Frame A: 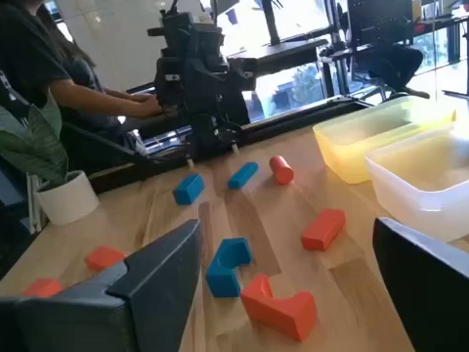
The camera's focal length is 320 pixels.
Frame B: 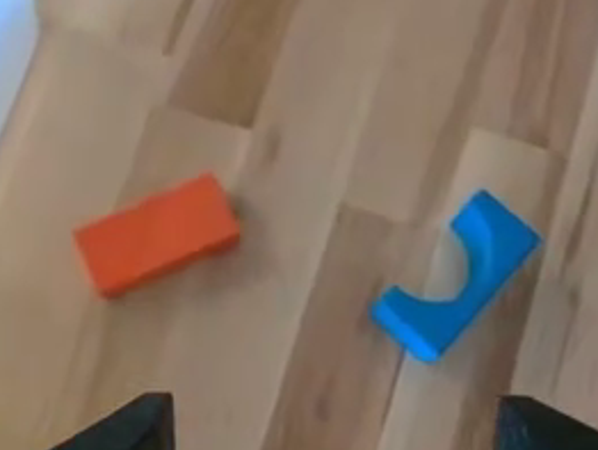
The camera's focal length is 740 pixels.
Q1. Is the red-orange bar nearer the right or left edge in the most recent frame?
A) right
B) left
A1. B)

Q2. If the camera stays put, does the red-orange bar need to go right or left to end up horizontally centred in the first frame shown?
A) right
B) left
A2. B)

